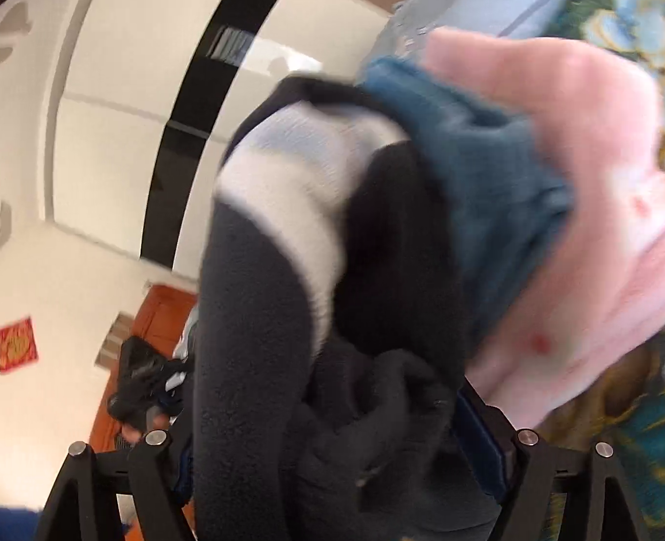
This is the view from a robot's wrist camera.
Please tell me the depth of the spot at x=170, y=98 as seen from the camera. [feet] Digits only.
4.2
Please tell me the depth of the spot at x=243, y=56 as seen from the camera. [feet] Digits only.
3.9
Please tell me the depth of the spot at x=402, y=457 as seen from the camera. [feet] Digits only.
0.2
Please tell me the depth of the spot at x=158, y=129 as seen from the camera. [feet] Digits only.
4.5
Please tell me the depth of the spot at x=196, y=59 as seen from the camera. [feet] Digits only.
3.8
Please tell me the depth of the spot at x=355, y=38 as seen from the camera. [feet] Digits only.
3.8
